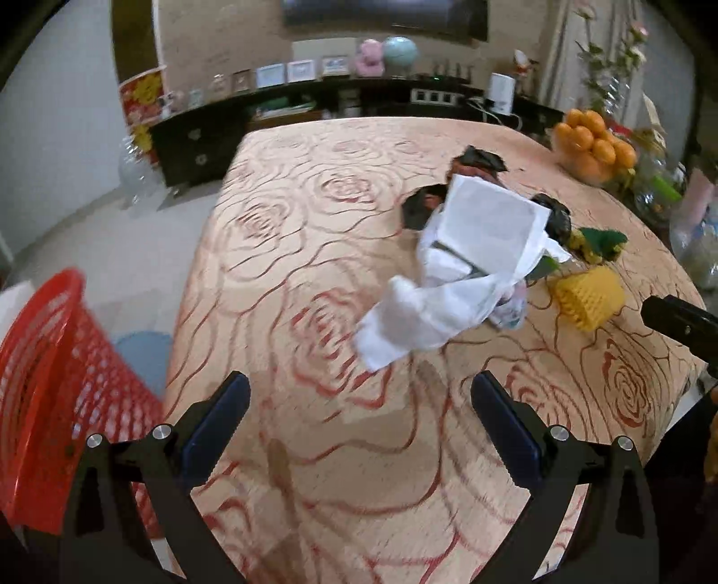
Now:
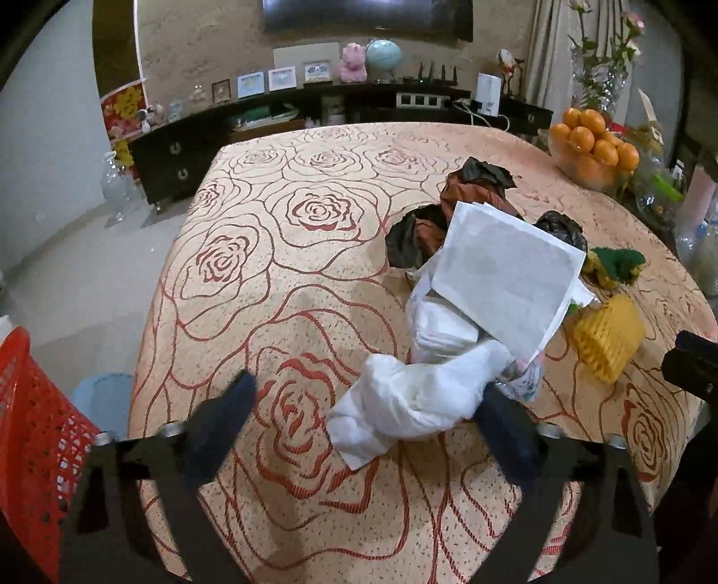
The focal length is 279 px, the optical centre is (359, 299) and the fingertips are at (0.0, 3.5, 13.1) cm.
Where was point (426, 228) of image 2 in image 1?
[432, 200]
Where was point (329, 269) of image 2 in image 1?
[353, 230]
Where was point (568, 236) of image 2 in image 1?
[554, 213]
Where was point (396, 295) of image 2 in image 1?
[408, 250]
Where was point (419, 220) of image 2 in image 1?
[427, 195]
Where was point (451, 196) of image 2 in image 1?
[452, 174]
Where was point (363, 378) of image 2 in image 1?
[384, 295]
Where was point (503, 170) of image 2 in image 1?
[496, 157]
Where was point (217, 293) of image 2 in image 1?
[258, 246]
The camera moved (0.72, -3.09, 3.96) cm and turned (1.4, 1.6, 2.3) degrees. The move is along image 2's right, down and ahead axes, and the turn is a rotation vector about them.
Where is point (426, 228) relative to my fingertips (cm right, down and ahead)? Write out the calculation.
Same point in image 1: (432, 200)
Lens distortion: too large to triangulate
Estimated depth ≈ 17.5 cm
Right of the camera ≈ 4.4 cm
Down from the camera ≈ -4.6 cm
From the fingertips = (right, down, depth) − fingertips = (4.4, -4.6, 17.5) − (0.0, 3.5, 13.1) = (4.4, -8.1, 4.4) cm
Between the fingers? no
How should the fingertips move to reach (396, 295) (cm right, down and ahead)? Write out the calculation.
Same point in image 1: (408, 250)
Lens distortion: small
Corrected for the turn = (408, 250) rotated by (-1.4, -1.6, -2.3) degrees = (398, 255)
Shift in y = 255 − 295 = -40 px
Pixels from centre = 255 − 299 = -44 px
Depth = (focal length × move down − pixels from centre × move ahead) / shift = (279 × (-3.09) − (-44) × 3.96) / (-40) = (-862.11 − (-174.24)) / (-40) = -687.87 / (-40) = 17.2 cm
Right of the camera = (x − centre x) × depth / focal length = (396 − 359) × 17.2 / 279 = 2.3 cm
Down from the camera = (y − centre y) × depth / focal length = (295 − 299) × 17.2 / 279 = -0.2 cm
From the fingertips = (right, down, depth) − fingertips = (2.3, -0.2, 17.2) − (0.0, 3.5, 13.1) = (2.3, -3.7, 4.1) cm
Between the fingers? no
